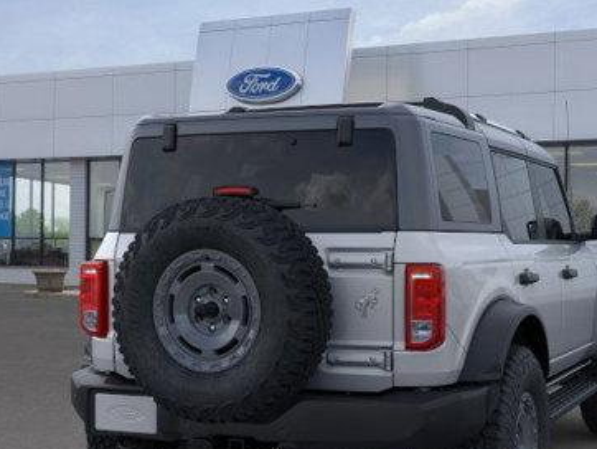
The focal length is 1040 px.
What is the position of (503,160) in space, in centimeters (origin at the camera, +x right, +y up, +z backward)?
(112, 35, -563)

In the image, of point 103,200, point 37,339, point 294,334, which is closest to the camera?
point 294,334

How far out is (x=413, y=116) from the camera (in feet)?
14.9

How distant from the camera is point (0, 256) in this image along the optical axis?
1277 inches

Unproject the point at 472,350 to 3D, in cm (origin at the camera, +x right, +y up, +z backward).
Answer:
(74, -53, -437)

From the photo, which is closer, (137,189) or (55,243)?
(137,189)

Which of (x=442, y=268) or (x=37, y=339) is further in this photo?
(x=37, y=339)

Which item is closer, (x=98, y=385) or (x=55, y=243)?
(x=98, y=385)

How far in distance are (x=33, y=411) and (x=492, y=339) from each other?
16.7ft

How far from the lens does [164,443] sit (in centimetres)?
483

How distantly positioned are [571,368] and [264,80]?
2112 cm

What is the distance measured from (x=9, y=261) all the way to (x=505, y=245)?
28948 mm

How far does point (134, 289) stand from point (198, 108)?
2358cm

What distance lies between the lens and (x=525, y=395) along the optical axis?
4768 mm

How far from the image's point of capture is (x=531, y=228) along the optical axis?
5716 millimetres

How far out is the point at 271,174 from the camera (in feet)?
15.5

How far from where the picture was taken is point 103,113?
30332 millimetres

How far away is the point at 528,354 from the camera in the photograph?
480 centimetres

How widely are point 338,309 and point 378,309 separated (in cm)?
17

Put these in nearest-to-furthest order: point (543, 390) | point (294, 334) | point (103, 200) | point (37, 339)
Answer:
point (294, 334), point (543, 390), point (37, 339), point (103, 200)

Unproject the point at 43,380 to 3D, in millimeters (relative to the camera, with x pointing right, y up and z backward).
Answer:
(-2475, -1519, -10297)

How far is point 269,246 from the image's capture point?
4.06m

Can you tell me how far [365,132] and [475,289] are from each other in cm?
84
